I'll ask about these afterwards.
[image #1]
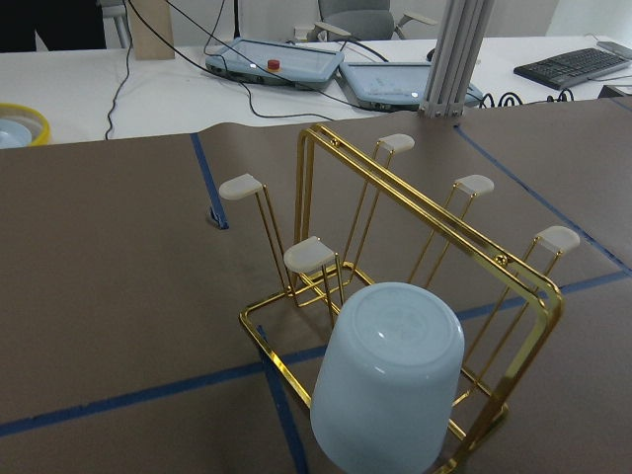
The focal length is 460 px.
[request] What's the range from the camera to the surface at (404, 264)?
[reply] 47.0 centimeters
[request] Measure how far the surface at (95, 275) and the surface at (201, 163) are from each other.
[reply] 19.4 centimeters
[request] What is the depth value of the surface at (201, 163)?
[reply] 54.9 centimeters
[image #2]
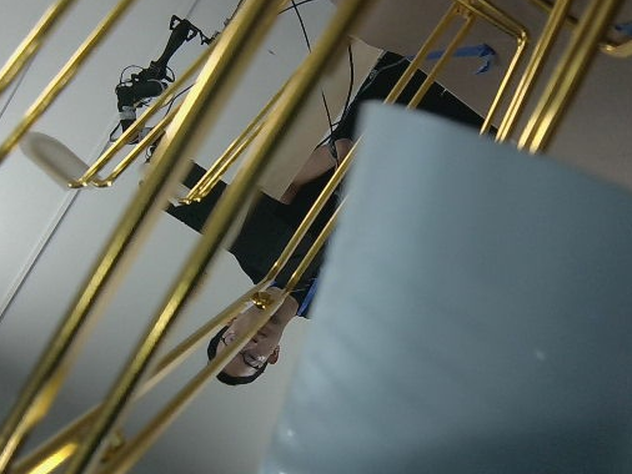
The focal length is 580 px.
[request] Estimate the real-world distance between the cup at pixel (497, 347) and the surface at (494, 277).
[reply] 1.1 centimeters
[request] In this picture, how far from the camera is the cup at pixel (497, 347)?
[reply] 9.2 centimeters
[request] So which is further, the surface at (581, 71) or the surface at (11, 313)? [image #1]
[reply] the surface at (581, 71)
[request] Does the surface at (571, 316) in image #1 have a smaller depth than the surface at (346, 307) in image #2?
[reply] no
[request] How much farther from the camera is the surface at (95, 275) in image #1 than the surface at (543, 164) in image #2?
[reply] 32.3 centimeters
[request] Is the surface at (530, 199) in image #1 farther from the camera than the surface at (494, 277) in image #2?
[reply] yes
